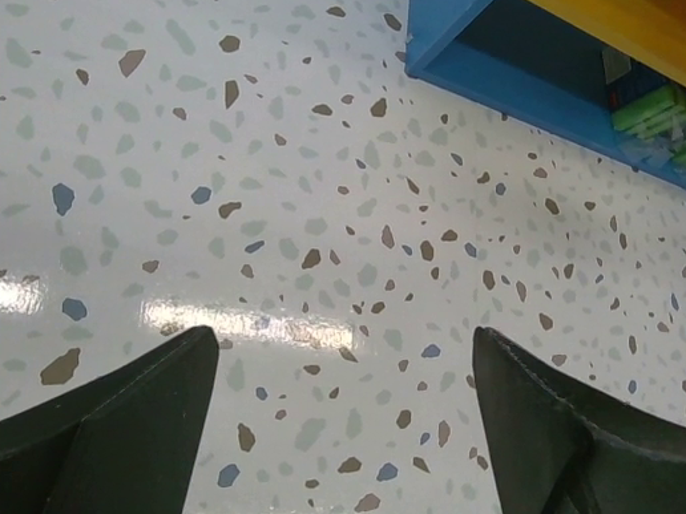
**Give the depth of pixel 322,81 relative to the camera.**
17.9 inches.

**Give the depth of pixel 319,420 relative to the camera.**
15.0 inches.

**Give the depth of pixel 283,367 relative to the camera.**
15.0 inches.

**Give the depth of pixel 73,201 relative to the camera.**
13.7 inches.

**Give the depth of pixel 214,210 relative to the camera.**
15.2 inches.

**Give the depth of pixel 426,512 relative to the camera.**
15.7 inches.

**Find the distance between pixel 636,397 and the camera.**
20.8 inches.

